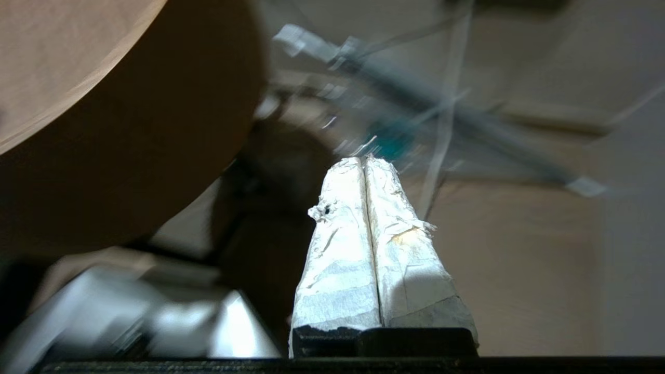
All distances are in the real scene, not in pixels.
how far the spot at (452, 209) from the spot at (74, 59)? 71.0 centimetres
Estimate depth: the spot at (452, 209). 75.5 centimetres
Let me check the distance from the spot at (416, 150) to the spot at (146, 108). 60.3 centimetres
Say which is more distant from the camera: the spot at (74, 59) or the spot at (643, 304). the spot at (643, 304)
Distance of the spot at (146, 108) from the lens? 22.4 centimetres
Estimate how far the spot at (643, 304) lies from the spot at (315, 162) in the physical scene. 68.1 centimetres
